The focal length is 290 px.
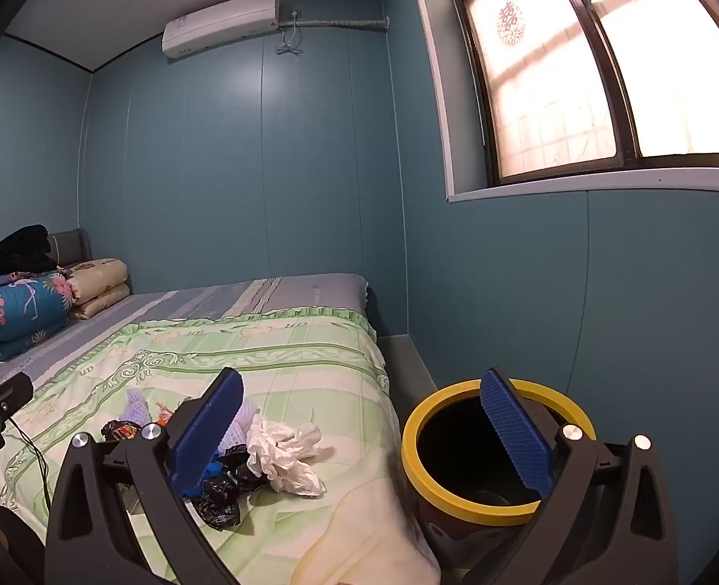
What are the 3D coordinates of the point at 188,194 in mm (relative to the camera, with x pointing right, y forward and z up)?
(-1169, 1674, 661)

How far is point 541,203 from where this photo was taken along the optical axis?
1.519ft

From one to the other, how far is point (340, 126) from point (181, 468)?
75.06 inches

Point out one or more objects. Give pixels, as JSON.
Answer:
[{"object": "window", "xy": [577, 70]}]

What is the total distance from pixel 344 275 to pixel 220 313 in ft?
2.566

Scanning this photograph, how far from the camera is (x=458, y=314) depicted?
39.55 inches

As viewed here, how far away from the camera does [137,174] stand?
5.237 ft

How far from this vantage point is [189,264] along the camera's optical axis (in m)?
1.792

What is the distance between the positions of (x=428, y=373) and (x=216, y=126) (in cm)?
203.5

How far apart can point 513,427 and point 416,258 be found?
1.533 m

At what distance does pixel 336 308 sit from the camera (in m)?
1.088

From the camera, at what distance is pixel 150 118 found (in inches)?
58.93

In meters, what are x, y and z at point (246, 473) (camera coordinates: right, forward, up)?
(-0.132, 0.278, -0.213)

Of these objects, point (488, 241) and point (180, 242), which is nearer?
point (488, 241)

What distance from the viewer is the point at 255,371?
0.599m

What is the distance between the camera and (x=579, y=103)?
43.2 cm

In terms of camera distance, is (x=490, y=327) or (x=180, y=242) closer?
(x=490, y=327)

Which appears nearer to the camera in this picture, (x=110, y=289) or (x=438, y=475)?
(x=438, y=475)
